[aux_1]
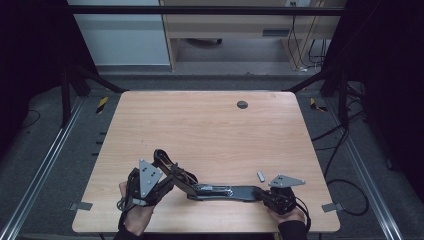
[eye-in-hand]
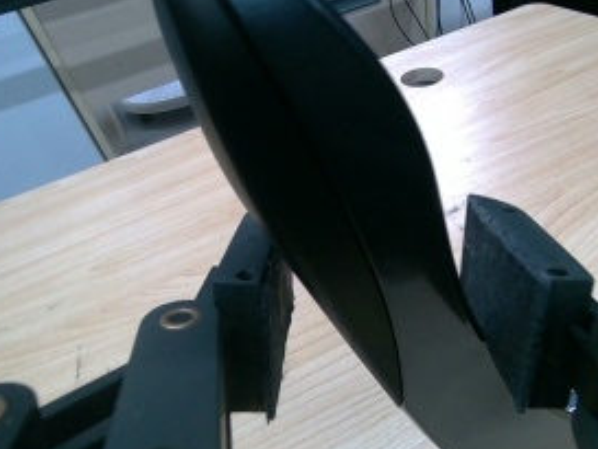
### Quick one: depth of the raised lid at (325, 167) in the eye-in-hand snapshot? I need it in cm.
Roughly 6.1 centimeters.

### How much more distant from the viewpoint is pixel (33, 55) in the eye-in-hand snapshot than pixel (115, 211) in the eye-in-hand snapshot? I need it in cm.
The gap is 78.7 centimeters.

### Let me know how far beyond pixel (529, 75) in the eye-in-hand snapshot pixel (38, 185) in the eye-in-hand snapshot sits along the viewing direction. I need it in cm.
Looks like 93.0 centimeters.

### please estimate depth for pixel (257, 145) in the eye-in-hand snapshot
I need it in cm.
Maybe 6.1 centimeters.

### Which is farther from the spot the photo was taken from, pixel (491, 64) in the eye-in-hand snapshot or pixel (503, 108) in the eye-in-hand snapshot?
That would be pixel (491, 64) in the eye-in-hand snapshot.

